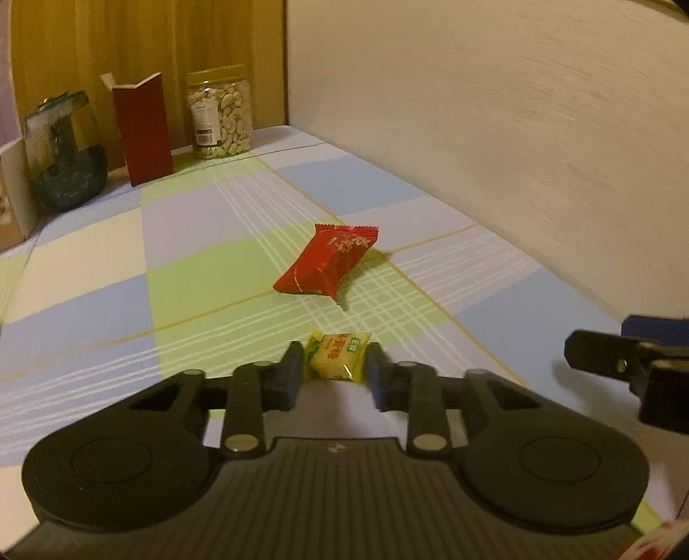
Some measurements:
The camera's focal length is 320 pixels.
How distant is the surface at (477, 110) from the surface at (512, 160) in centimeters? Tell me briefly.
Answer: It comes to 5.8 cm.
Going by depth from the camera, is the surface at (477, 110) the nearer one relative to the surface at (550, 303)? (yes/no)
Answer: no
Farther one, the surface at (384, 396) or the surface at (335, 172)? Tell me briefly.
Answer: The surface at (335, 172) lies farther out.
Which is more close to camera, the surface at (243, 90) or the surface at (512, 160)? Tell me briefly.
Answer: That's the surface at (512, 160).
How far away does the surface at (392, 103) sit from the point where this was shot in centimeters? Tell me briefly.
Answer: Looks like 33.9 cm.
